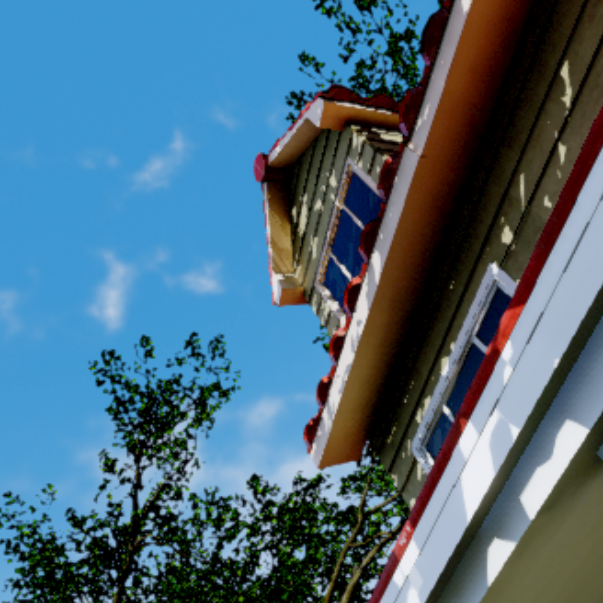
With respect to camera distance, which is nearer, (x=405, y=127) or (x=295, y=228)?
(x=405, y=127)

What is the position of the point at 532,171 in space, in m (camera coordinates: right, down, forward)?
(1.58, -0.89, 3.84)

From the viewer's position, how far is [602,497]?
1504 millimetres

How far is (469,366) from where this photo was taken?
457 centimetres

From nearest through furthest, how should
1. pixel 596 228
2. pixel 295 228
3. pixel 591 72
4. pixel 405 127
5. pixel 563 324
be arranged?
pixel 596 228 < pixel 563 324 < pixel 591 72 < pixel 405 127 < pixel 295 228

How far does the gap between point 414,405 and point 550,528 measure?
12.3 feet

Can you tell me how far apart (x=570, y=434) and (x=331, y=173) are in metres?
5.49

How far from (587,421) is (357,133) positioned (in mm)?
5149

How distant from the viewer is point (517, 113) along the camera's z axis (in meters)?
3.97

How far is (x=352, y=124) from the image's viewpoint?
6.17 m

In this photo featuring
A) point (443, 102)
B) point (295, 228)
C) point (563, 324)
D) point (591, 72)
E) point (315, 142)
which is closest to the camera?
point (563, 324)

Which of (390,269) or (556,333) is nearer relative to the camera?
(556,333)

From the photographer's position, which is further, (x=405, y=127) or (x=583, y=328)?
(x=405, y=127)

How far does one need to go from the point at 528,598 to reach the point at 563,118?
9.74 ft

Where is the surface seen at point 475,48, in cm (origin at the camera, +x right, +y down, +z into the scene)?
(118, -169, 388)

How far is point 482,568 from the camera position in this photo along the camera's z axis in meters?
1.56

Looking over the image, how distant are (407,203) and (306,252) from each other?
2.81 m

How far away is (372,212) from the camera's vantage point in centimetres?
585

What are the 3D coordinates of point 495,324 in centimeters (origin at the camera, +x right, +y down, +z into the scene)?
(148, 17, 428)

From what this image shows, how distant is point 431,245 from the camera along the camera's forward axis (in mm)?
4753

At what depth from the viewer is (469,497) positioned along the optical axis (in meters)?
1.51

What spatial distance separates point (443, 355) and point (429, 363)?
21 cm

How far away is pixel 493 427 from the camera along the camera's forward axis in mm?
1422
